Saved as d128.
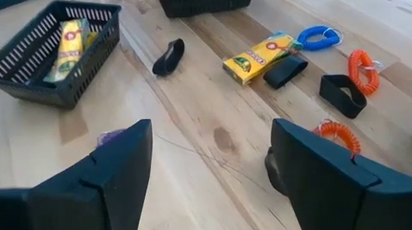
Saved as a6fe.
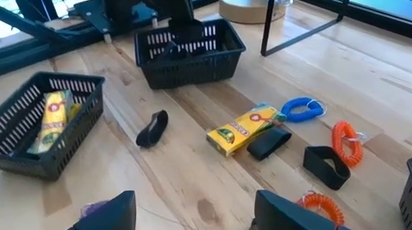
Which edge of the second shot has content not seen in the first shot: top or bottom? Top
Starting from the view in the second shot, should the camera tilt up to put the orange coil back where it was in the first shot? No
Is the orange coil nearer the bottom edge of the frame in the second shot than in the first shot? Yes
